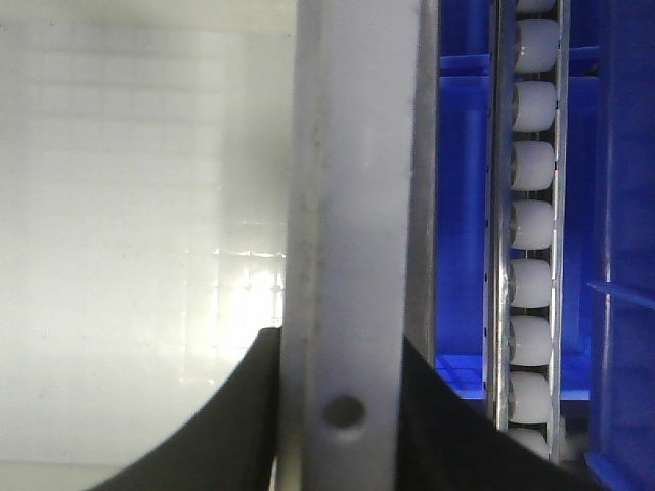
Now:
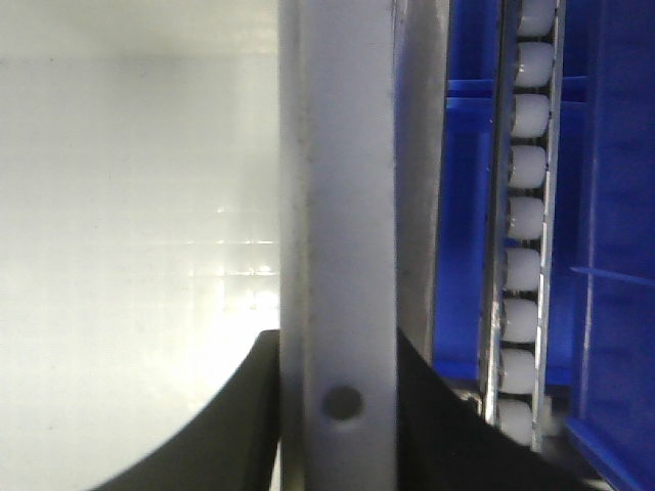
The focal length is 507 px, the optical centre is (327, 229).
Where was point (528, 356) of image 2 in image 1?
[541, 381]
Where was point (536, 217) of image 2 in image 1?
[545, 224]
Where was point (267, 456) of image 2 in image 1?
on the gripper
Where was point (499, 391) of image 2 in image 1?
[510, 420]
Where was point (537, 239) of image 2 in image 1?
[546, 249]
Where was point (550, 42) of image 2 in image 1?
[554, 19]
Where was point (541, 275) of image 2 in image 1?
[553, 290]
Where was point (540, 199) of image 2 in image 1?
[549, 203]
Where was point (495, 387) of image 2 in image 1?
[505, 414]
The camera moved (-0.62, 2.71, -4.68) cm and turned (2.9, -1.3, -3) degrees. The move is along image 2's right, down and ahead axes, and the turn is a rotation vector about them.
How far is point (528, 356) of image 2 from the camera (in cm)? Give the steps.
In image 1: (541, 381)
Lens distortion: small
Corrected for the turn = (541, 381) rotated by (-2.9, 1.3, 3) degrees = (549, 423)
Shift in y = 423 - 356 = 67 px
Pixels from centre = 423 - 229 = 194 px
Depth = (focal length * move down - pixels from centre * move ahead) / shift = (507 * 2.71 - 194 * (-4.68)) / 67 = (1373.97 - (-907.92)) / 67 = 2281.89 / 67 = 34.1 cm
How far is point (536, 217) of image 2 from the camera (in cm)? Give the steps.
In image 1: (545, 224)
Lens distortion: small
Corrected for the turn = (545, 224) rotated by (-2.9, 1.3, 3) degrees = (558, 262)
Shift in y = 262 - 217 = 45 px
Pixels from centre = 262 - 229 = 33 px
Depth = (focal length * move down - pixels from centre * move ahead) / shift = (507 * 2.71 - 33 * (-4.68)) / 45 = (1373.97 - (-154.44)) / 45 = 1528.41 / 45 = 34.0 cm
